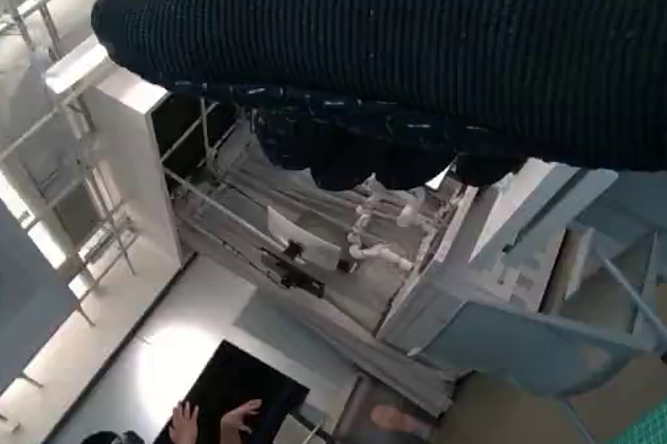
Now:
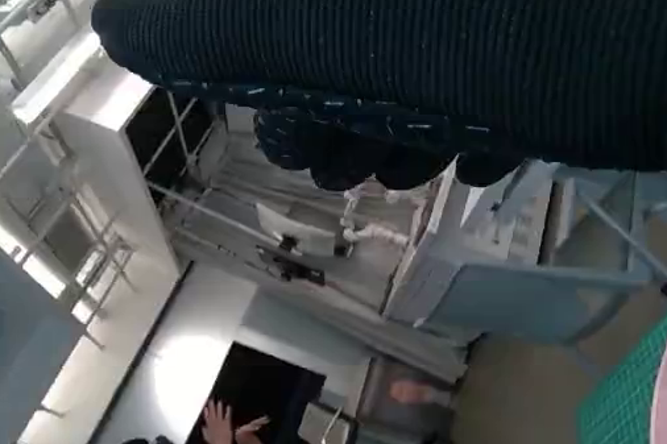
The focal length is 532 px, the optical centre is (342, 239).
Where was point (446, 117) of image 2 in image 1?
on the gripper
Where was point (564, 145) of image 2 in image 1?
on the gripper
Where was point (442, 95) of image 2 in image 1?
on the gripper
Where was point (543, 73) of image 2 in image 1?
on the gripper
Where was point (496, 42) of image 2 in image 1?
on the gripper
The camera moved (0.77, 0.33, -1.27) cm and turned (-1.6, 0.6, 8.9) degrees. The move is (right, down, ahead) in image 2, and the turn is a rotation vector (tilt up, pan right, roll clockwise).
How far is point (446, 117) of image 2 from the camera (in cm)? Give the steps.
Match in image 1: it moves with the camera, so can't triangulate
Depth ≈ 7.6 cm
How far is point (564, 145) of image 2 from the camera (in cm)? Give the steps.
Match in image 1: it moves with the camera, so can't triangulate
Depth ≈ 7.2 cm
